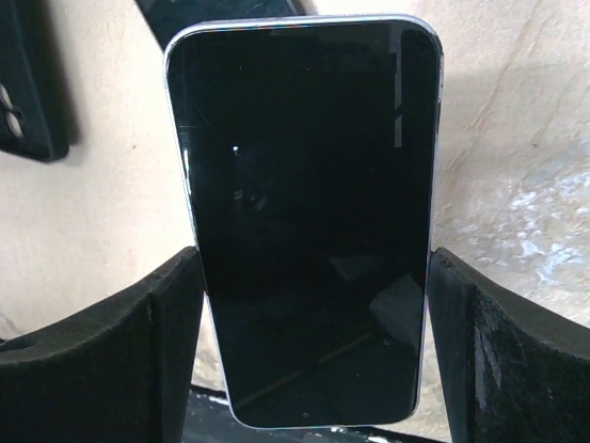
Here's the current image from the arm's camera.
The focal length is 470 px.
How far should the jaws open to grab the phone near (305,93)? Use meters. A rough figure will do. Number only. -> 0.07
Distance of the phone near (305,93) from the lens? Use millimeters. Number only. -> 117
